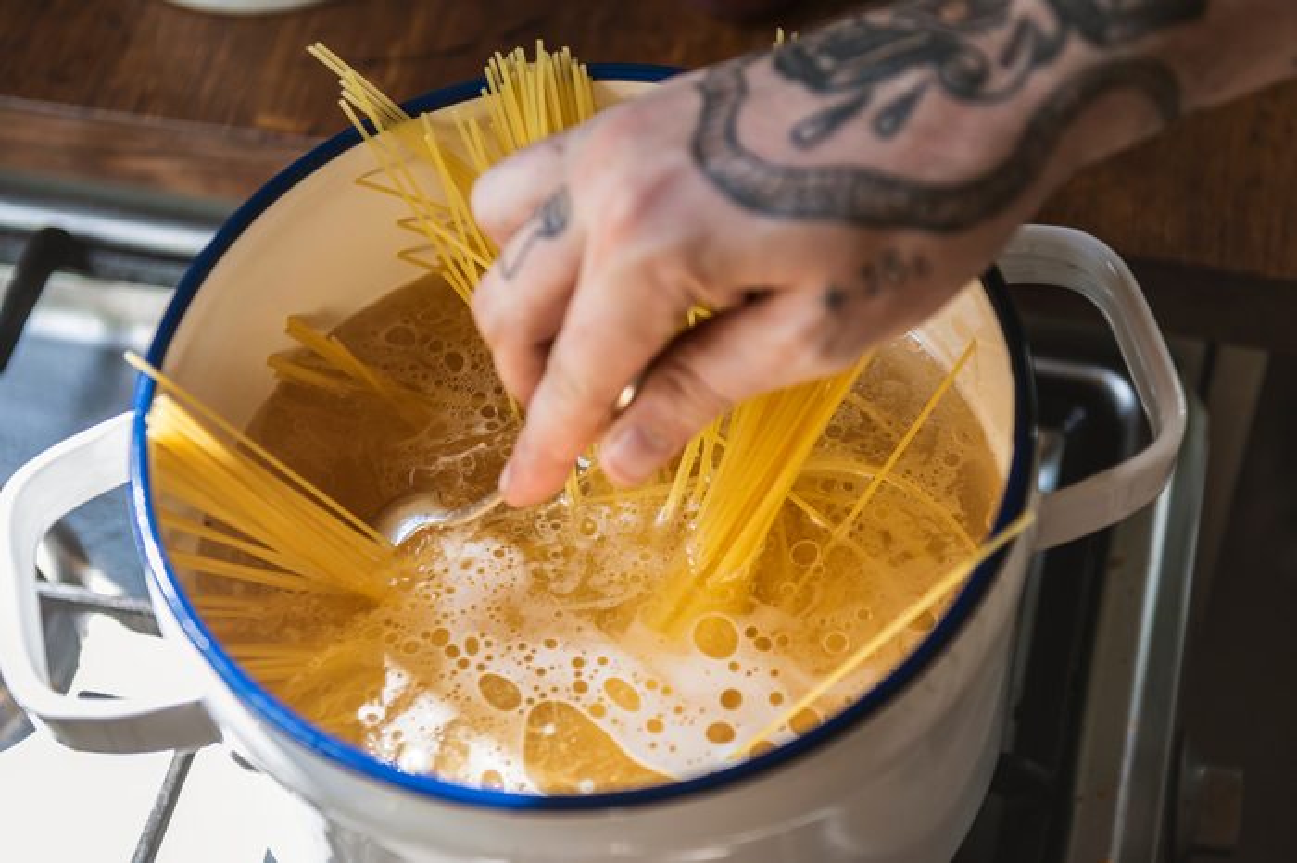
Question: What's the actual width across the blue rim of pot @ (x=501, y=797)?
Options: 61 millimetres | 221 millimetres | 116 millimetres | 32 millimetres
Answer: 221 millimetres

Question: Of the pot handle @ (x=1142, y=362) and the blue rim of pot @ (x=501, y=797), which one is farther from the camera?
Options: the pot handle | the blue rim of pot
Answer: the pot handle

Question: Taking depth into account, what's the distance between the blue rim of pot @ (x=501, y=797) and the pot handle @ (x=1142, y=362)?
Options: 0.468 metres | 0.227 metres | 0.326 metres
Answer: 0.227 metres

